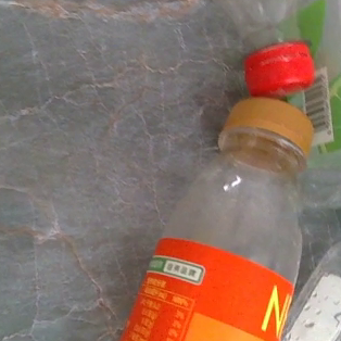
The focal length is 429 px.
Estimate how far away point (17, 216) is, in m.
0.178
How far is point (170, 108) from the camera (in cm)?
20.7
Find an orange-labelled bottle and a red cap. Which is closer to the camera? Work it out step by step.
Orange-labelled bottle: at (205, 338), depth ≈ 14.0 cm
Red cap: at (279, 68), depth ≈ 18.2 cm
Compare the depths: 14.0 < 18.2
Closer: orange-labelled bottle
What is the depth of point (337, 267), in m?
0.208
